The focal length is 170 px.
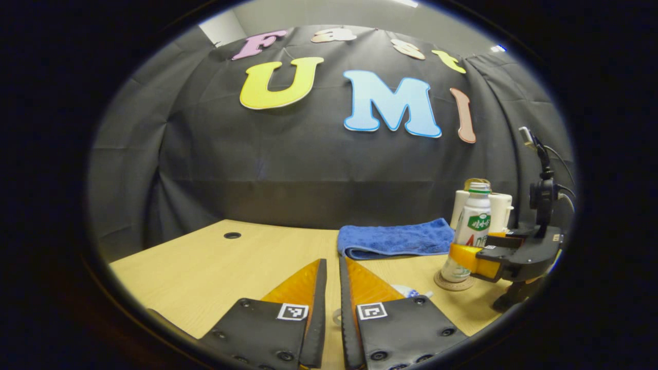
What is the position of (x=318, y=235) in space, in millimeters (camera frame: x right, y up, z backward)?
(-52, -181, -555)

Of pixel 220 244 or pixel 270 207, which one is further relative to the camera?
pixel 270 207

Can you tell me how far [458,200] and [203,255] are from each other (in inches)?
32.89

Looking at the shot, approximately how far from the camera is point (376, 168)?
57.4cm

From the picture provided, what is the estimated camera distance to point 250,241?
442mm

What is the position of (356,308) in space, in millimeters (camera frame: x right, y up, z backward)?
(11, -67, -61)

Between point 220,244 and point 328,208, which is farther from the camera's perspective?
point 328,208

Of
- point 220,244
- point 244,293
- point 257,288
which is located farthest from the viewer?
point 220,244

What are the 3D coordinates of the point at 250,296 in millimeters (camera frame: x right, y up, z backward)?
(-139, -203, -194)

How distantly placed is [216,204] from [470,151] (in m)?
1.179

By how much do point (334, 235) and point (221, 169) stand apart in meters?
0.539

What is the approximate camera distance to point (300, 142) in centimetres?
56.9

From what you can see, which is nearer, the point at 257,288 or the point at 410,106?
the point at 257,288

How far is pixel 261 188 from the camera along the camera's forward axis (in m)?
0.590

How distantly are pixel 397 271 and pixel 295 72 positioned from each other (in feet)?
2.890

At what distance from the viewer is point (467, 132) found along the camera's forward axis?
21.08 inches

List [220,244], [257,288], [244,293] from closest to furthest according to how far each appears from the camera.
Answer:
[244,293] < [257,288] < [220,244]

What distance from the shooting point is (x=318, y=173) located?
58.2cm

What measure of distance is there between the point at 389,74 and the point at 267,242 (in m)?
0.882

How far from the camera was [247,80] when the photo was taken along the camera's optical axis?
0.519 metres

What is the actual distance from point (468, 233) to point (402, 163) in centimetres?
42.2

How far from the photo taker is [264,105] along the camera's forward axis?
537mm

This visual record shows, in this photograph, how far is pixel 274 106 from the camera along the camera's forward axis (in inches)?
21.30
